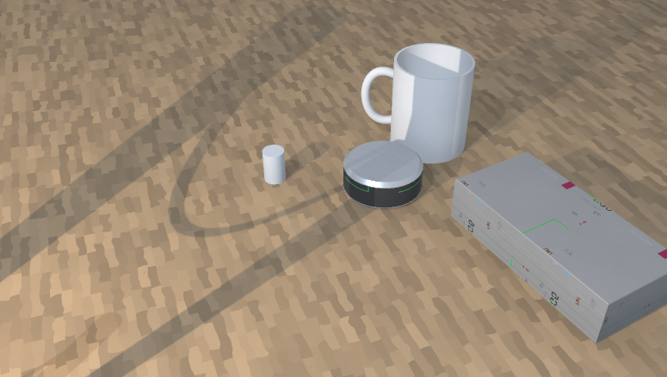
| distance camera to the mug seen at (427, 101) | 74.5 centimetres |
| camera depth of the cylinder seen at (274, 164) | 74.7 centimetres |
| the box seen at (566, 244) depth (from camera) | 61.0 centimetres |
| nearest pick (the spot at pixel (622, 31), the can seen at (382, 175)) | the can seen at (382, 175) |
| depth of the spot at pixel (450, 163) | 79.3 centimetres |
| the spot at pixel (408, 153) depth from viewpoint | 74.7 centimetres |
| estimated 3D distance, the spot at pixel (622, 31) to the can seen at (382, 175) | 58.1 centimetres |
